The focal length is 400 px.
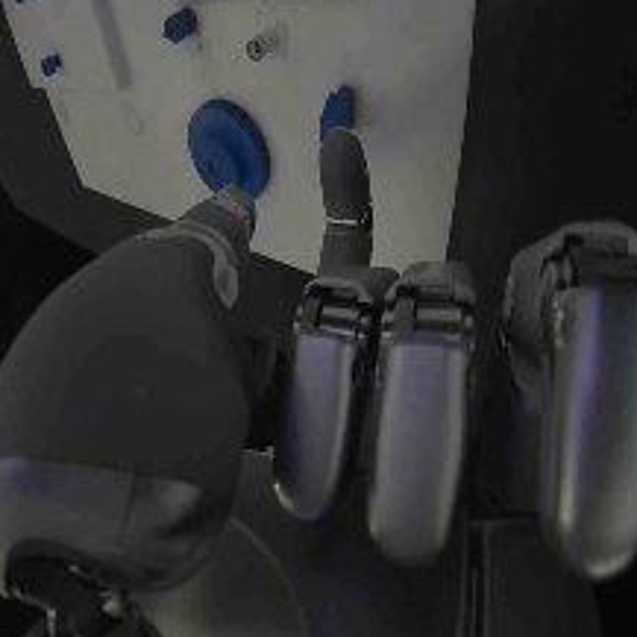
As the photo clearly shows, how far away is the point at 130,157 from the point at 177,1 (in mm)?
149

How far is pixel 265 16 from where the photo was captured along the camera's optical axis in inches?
6.65

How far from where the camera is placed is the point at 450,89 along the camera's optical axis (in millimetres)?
154

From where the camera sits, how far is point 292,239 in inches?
10.34

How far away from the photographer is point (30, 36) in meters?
0.232

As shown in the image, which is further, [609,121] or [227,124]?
[227,124]

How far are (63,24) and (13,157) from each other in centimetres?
32.5

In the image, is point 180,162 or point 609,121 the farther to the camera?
point 180,162

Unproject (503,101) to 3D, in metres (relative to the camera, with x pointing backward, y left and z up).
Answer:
(-0.152, -0.081, 0.070)

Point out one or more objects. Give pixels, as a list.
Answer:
- small peg (336, 118)

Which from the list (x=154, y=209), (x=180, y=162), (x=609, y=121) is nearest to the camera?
(x=609, y=121)

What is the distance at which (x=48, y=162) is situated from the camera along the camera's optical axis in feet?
1.248

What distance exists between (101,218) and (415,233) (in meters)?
0.348

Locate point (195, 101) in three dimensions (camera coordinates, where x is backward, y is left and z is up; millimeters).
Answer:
(-226, 76, 108)

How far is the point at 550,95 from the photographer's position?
0.141m

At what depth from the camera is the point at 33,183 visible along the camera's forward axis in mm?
442

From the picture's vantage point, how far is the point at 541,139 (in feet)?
0.504

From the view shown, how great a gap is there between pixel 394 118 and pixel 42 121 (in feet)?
1.230
